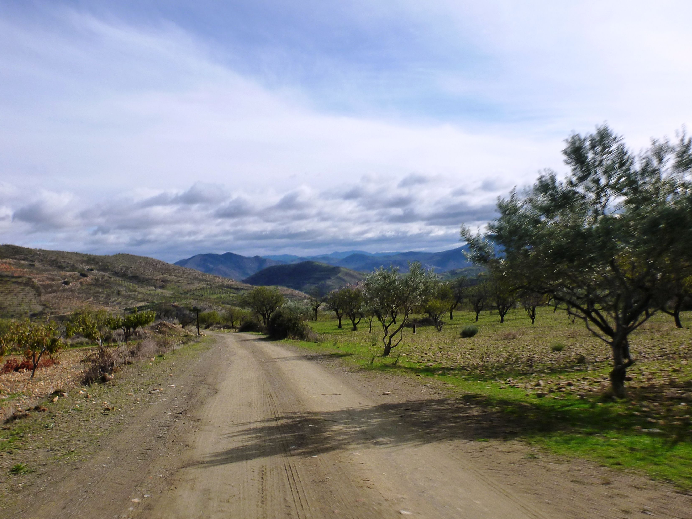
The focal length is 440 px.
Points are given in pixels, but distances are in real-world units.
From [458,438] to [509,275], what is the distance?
212 inches

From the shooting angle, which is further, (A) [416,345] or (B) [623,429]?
(A) [416,345]

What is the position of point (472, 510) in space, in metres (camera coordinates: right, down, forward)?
(1.56, 3.12, 5.51)

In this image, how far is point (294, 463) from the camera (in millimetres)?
7389

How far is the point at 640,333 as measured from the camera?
2911cm

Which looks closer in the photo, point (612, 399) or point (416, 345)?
point (612, 399)

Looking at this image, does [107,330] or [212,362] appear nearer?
[212,362]

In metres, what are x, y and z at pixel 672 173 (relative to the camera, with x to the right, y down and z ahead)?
(7.81, -2.05, 11.10)

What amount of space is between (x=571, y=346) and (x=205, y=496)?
74.7 ft

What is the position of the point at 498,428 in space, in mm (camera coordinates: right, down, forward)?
(3179, 3540, 9368)

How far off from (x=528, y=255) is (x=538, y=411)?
12.8 feet

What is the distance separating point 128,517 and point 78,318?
49.1 m

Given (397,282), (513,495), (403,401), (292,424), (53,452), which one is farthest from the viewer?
(397,282)

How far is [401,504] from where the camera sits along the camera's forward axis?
224 inches

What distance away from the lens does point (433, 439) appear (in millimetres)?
8716

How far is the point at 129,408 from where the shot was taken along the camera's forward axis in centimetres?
1232

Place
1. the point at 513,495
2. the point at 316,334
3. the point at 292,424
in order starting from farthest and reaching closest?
the point at 316,334 > the point at 292,424 > the point at 513,495

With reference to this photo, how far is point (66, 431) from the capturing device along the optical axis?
9.81 meters

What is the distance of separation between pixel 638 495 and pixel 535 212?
8.57 m

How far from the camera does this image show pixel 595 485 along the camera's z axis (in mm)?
6192

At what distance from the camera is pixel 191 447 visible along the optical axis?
8.43 meters

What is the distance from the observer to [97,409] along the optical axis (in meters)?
12.2

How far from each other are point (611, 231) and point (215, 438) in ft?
32.5
